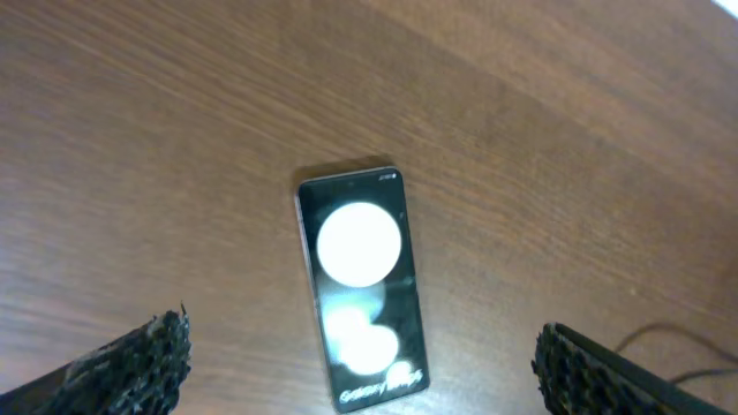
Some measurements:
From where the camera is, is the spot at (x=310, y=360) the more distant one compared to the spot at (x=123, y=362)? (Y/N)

Y.

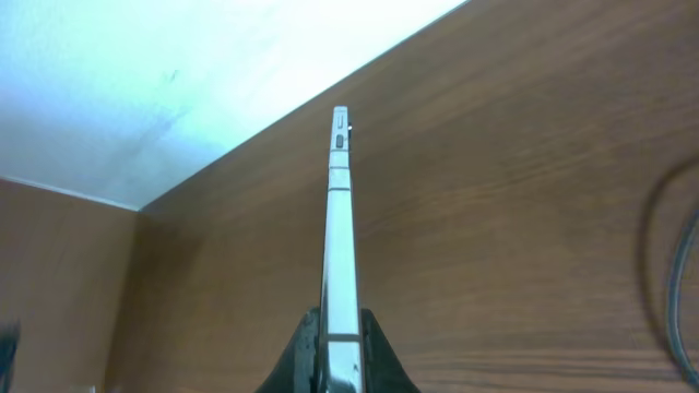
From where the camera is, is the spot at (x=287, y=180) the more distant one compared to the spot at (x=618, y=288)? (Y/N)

Y.

